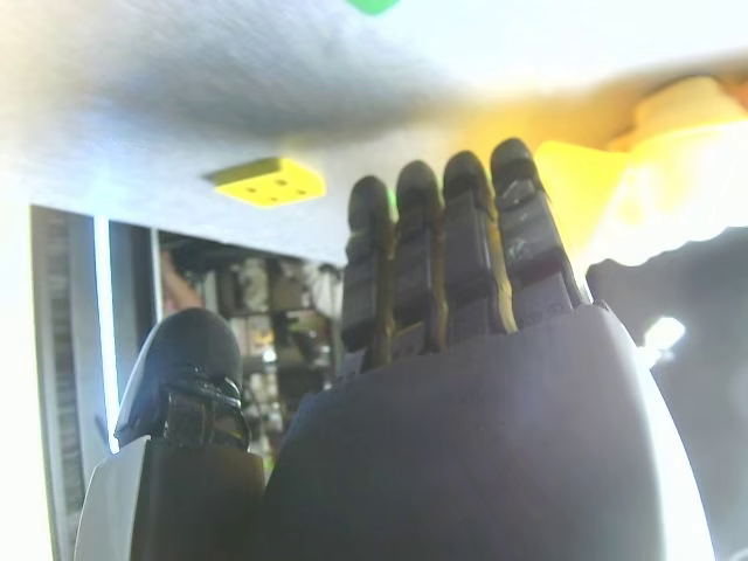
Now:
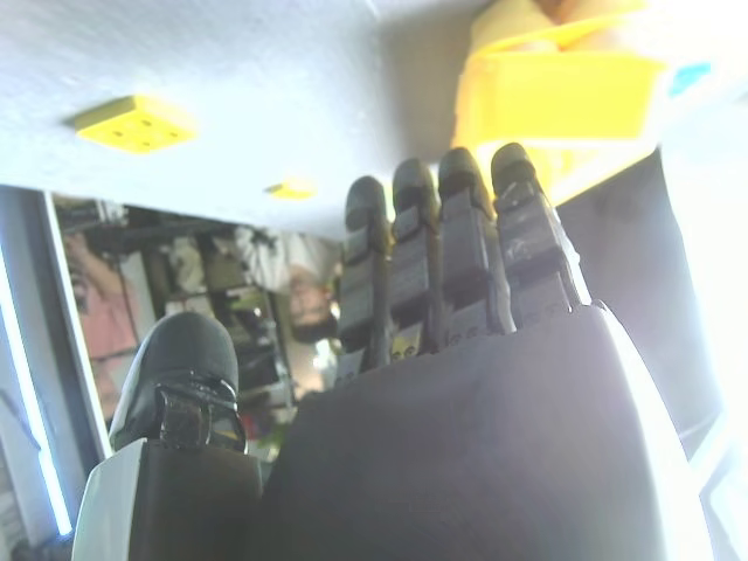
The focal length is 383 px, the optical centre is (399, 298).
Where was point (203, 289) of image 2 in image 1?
[265, 308]
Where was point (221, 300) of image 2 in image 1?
[280, 321]
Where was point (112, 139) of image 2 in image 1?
[245, 194]
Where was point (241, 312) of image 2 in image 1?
[297, 334]
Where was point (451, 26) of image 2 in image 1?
[613, 105]
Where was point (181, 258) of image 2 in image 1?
[249, 278]
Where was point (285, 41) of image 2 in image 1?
[440, 116]
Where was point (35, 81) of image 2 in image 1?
[192, 142]
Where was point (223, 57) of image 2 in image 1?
[375, 129]
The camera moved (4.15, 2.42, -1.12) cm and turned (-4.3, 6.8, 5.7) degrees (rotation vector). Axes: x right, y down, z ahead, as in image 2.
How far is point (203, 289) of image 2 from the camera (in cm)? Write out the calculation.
Same point in image 1: (265, 308)
Lens distortion: small
Without the rotation = (265, 308) rotated by (4.3, -6.8, -5.7) degrees = (212, 295)
Parallax in x = 212 − 203 = 9 px, too small to triangulate
Estimated depth ≈ 142.7 cm
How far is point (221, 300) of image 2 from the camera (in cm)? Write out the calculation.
Same point in image 1: (280, 321)
Lens distortion: small
Without the rotation = (280, 321) rotated by (4.3, -6.8, -5.7) degrees = (230, 307)
Parallax in x = 230 − 221 = 9 px, too small to triangulate
Estimated depth ≈ 143.1 cm
